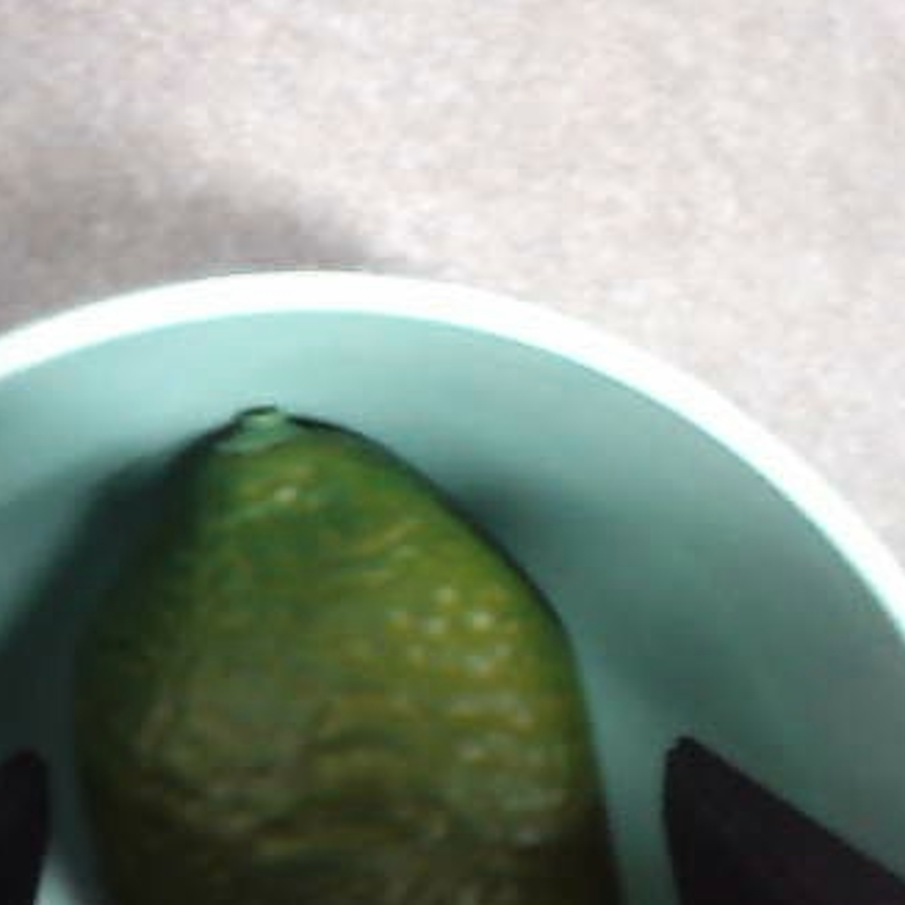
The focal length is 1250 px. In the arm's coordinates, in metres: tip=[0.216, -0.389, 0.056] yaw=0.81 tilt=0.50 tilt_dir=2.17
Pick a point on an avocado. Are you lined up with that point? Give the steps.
Avocado: pixel (350, 770)
Where the gripper would land: (371, 782)
Gap right in the image ≈ -0.004 m
Gap up in the image ≈ 0.003 m
Image right, in the arm's axes = (cos(yaw), sin(yaw)) = (cos(0.81), sin(0.81)) = (0.689, 0.724)
Image up, in the arm's axes = (-sin(yaw), cos(yaw)) = (-0.724, 0.689)
Move = gap right · image right + gap up · image up = -0.004 · (0.689, 0.724) + 0.003 · (-0.724, 0.689) = (-0.005, -0.001) m
Goal = tip + move = (0.216, -0.389) + (-0.005, -0.001) = (0.211, -0.390) m
Length of the move = √((-0.005)² + (-0.001)²) = 0.005 m
Lined up (within 0.02 m)? 0.005 < 0.02, so yes
